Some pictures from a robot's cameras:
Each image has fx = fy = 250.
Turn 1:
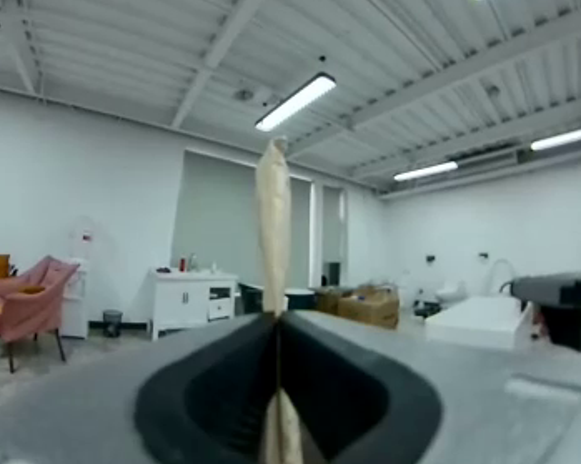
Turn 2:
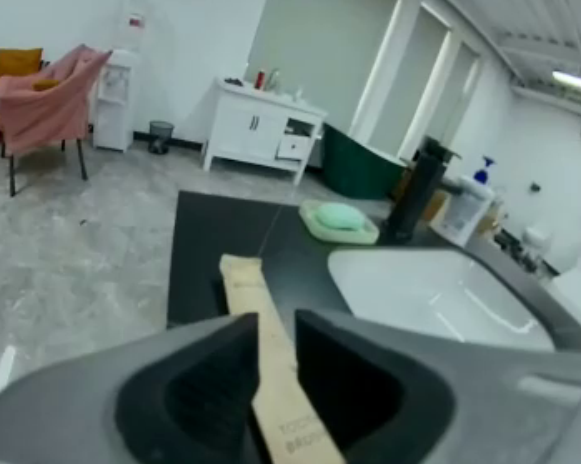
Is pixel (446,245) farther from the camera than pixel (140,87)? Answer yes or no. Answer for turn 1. yes
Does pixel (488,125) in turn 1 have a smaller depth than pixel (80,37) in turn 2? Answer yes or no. no
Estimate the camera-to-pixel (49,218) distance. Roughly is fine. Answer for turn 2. 1.0 metres
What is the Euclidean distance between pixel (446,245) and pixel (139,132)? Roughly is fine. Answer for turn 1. 5.8 metres
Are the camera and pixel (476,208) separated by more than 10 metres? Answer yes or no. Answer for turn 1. no
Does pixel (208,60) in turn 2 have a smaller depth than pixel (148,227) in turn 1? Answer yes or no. yes
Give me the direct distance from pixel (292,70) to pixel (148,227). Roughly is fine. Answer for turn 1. 2.5 metres
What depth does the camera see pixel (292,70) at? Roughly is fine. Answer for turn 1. 2.1 metres
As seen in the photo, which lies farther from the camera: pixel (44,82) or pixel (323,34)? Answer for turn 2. pixel (323,34)
